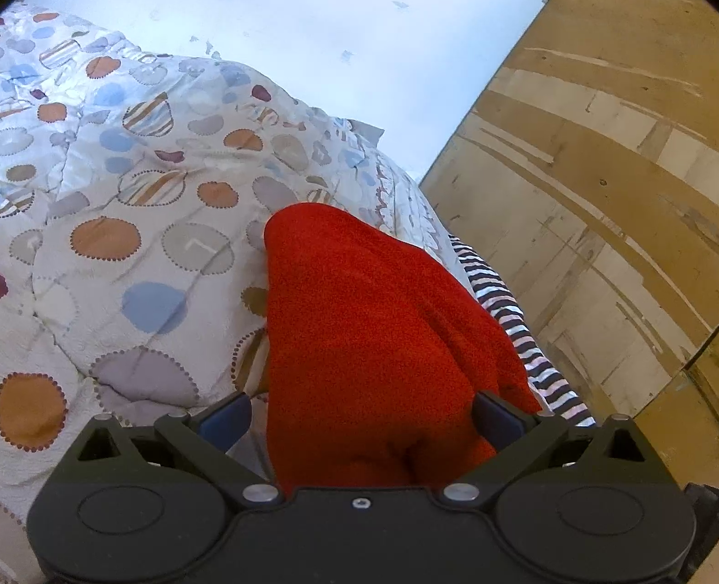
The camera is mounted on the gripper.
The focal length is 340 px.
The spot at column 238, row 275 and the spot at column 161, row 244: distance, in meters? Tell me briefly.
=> roughly 0.074 metres
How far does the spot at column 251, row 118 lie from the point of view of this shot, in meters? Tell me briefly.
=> 0.495 metres.
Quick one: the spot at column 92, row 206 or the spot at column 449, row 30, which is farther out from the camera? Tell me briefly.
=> I think the spot at column 449, row 30.
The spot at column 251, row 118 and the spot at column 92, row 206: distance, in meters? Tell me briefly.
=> That's roughly 0.340 metres.
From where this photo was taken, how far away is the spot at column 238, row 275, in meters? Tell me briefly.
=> It's roughly 0.283 metres from the lens.
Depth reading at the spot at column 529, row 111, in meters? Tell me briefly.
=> It's about 1.065 metres away.
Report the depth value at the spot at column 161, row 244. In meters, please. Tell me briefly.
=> The depth is 0.253 metres.
